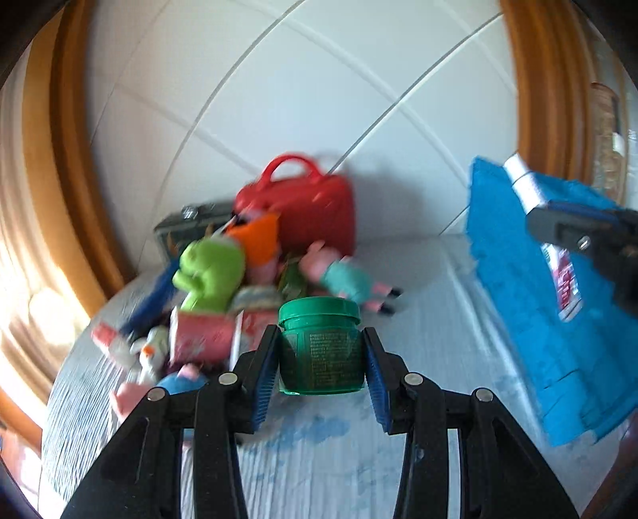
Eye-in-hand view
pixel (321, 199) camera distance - 52.7 cm
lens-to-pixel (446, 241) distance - 69.9 cm
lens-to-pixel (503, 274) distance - 35.9 cm
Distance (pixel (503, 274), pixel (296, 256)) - 43.9 cm
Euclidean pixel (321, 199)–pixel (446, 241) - 43.9 cm
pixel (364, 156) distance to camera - 61.8 cm
